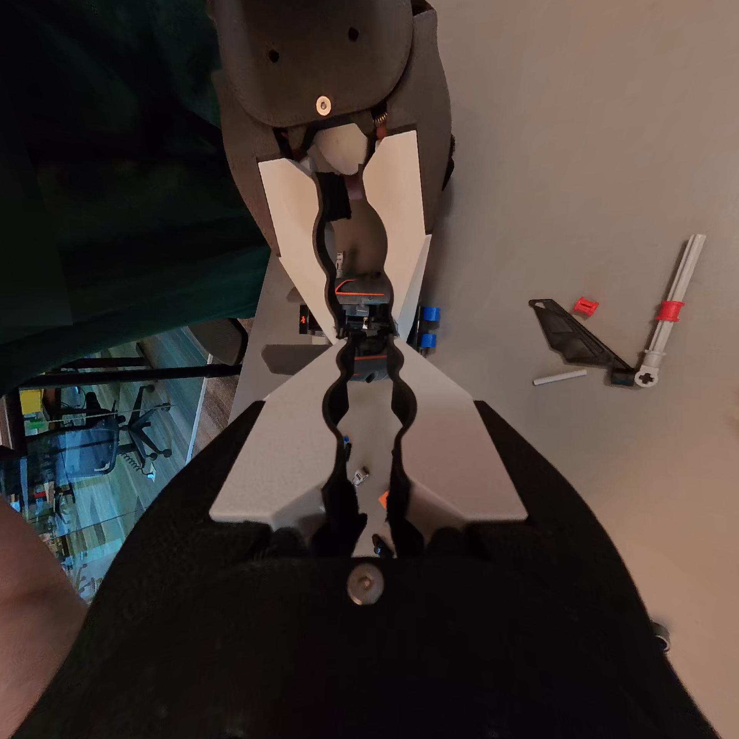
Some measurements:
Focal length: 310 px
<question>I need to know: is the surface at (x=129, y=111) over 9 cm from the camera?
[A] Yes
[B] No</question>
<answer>A</answer>
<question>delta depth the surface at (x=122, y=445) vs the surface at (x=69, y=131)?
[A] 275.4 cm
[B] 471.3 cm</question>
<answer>A</answer>
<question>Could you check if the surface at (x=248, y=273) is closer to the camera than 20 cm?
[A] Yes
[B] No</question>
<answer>B</answer>
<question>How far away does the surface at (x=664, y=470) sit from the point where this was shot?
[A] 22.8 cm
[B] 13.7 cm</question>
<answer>B</answer>
